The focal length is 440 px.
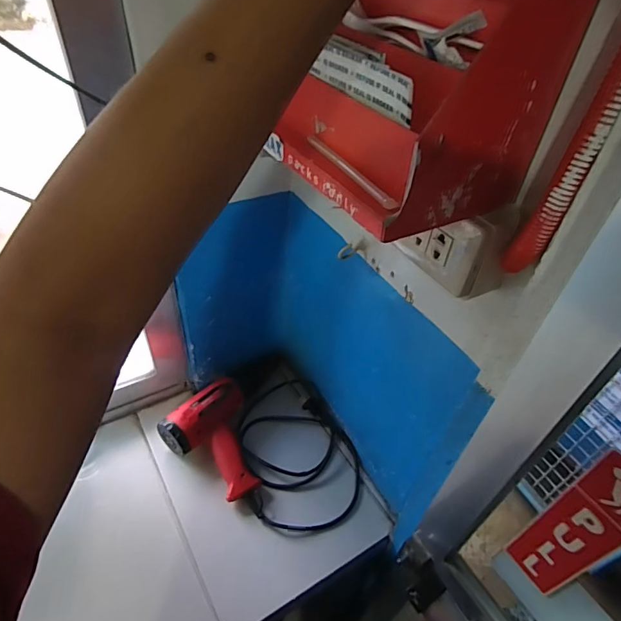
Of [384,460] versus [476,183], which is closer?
[476,183]

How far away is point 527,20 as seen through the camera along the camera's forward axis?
0.247 meters

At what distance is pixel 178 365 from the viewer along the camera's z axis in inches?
31.45

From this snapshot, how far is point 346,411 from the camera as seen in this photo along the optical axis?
77.5cm

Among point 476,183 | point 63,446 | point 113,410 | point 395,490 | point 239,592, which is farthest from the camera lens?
point 113,410

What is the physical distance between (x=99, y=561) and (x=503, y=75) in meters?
0.740

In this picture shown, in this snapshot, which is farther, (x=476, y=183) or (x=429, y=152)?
(x=476, y=183)

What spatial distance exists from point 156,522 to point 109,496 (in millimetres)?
86

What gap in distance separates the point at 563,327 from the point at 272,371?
642 millimetres

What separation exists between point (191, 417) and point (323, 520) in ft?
0.901

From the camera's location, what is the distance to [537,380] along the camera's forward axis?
12.35 inches

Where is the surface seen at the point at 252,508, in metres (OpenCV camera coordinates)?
(-0.094, 0.319, 0.688)

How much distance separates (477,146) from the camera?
289 millimetres

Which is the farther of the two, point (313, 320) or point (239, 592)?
point (313, 320)

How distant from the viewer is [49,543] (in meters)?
0.613

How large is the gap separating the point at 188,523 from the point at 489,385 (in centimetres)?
51.8

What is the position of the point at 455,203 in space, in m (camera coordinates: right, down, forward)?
(0.104, -0.076, 0.314)

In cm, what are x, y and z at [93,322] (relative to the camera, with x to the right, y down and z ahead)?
(-9.5, 0.6, 19.4)

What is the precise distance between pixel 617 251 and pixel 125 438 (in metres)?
0.775

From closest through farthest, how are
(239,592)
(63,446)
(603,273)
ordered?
1. (63,446)
2. (603,273)
3. (239,592)

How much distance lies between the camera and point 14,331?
0.583 ft

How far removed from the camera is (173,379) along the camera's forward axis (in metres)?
0.816

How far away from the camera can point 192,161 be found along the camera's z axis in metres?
0.197
